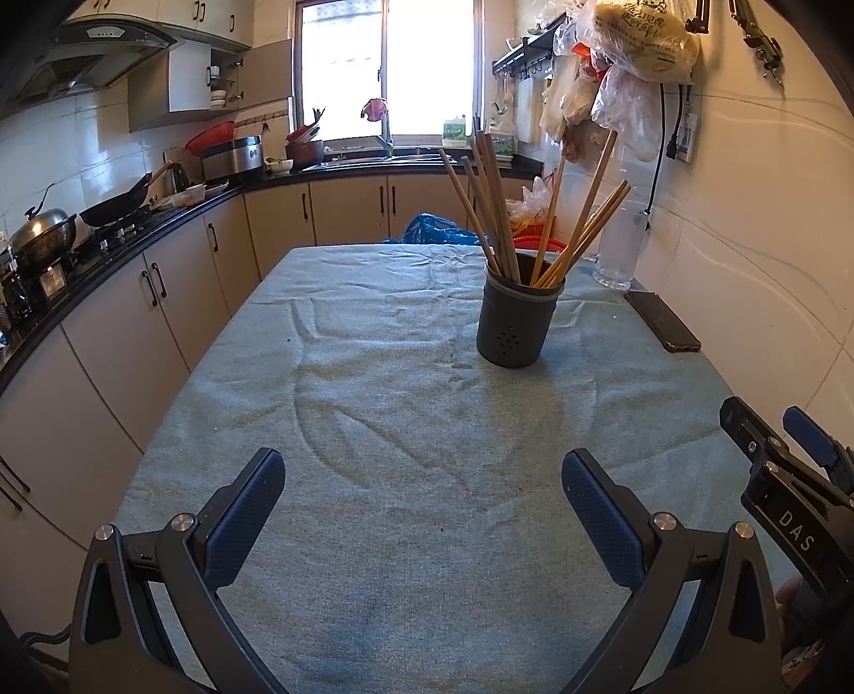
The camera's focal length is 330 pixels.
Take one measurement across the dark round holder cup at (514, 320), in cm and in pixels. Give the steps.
Physical size ≈ 7.1 cm
Edge pixels: (480, 314), (549, 326)
Size in pixels = √((549 − 480)² + (326 − 314)²) = 70 px
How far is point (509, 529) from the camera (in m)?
0.203
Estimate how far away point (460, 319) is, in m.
0.412
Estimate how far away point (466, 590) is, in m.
0.168
